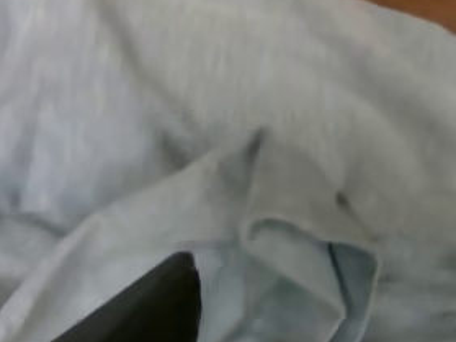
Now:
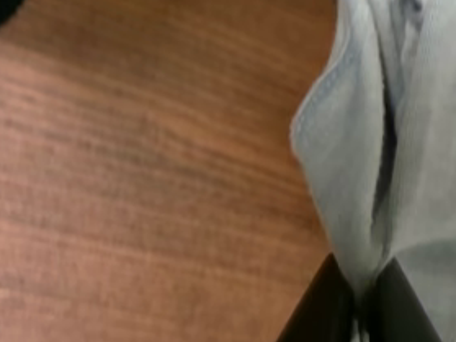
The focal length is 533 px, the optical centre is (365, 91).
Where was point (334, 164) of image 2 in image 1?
out of view
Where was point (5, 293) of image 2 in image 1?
out of view
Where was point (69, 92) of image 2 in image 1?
out of view
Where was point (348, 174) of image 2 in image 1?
out of view
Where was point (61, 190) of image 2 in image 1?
out of view
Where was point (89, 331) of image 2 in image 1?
out of view
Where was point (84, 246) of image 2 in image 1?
out of view
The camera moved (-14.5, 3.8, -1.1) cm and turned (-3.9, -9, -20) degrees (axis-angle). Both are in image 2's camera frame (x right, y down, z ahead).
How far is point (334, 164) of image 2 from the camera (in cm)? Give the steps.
Match in image 1: out of view, so can't triangulate
Depth by eye ≈ 13.4 cm
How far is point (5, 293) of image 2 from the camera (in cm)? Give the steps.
Match in image 1: out of view, so can't triangulate
Depth by eye ≈ 12.9 cm
